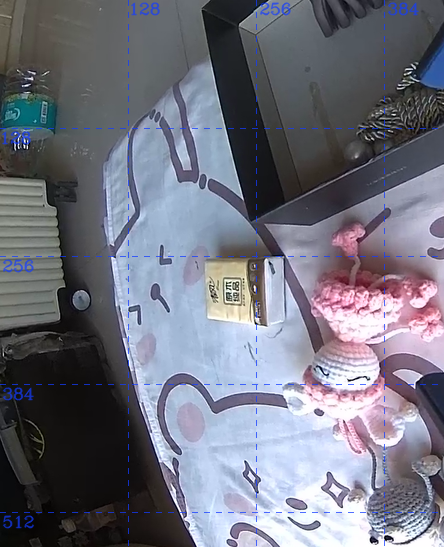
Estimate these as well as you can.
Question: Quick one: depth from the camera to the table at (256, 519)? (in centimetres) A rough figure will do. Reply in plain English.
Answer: 41cm or so.

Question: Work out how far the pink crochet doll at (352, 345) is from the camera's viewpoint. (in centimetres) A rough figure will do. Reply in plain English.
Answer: Roughly 27cm.

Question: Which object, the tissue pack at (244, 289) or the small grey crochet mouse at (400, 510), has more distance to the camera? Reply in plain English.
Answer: The tissue pack is the more distant one.

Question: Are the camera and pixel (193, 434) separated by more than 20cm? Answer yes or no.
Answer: yes

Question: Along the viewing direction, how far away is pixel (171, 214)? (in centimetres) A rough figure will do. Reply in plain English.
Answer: Roughly 46cm from the viewpoint.

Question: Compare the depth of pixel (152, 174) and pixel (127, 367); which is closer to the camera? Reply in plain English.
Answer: Pixel (152, 174) is in front.

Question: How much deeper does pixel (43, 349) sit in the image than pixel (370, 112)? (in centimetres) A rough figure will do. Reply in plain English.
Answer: Close to 62cm.

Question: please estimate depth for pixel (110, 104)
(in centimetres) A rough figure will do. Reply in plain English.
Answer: 91cm, roughly.

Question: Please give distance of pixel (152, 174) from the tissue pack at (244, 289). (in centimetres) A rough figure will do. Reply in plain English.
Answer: About 21cm apart.

